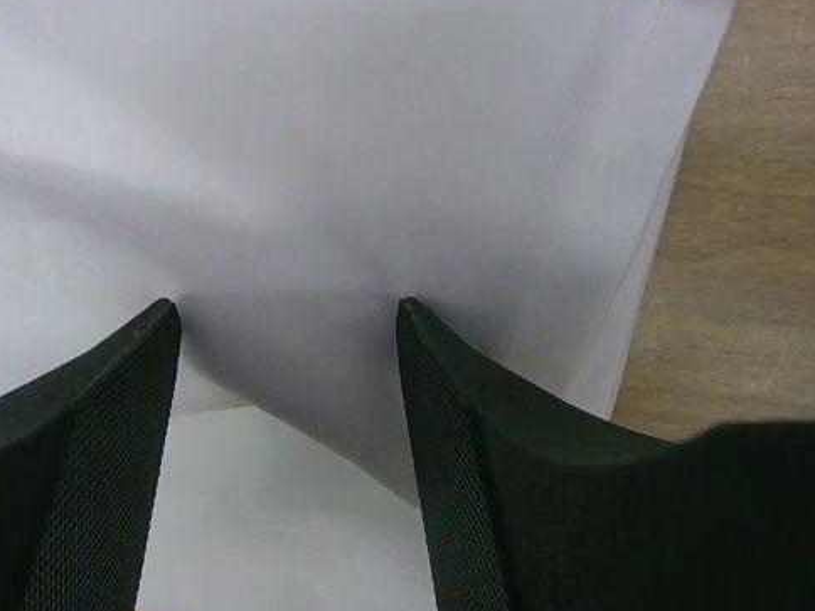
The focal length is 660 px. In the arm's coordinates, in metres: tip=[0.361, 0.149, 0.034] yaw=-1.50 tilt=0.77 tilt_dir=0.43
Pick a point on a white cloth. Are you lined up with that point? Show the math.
White cloth: pixel (61, 105)
Where the gripper would land if it went straight down: (308, 294)
Offset right in the image ≈ -0.071 m
Offset up in the image ≈ 0.048 m
Image right, in the arm's axes = (cos(yaw), sin(yaw)) = (cos(-1.50), sin(-1.50)) = (0.071, -0.997)
Image up, in the arm's axes = (-sin(yaw), cos(yaw)) = (0.997, 0.071)
Move = offset right × image right + offset up × image up = -0.071 × (0.071, -0.997) + 0.048 × (0.997, 0.071) = (0.043, 0.074) m
Goal = tip + move = (0.361, 0.149) + (0.043, 0.074) = (0.404, 0.223) m
Distance to move = √(0.043² + 0.074²) = 0.086 m
Lined up (within 0.02 m)? 0.086 ≥ 0.02, so no
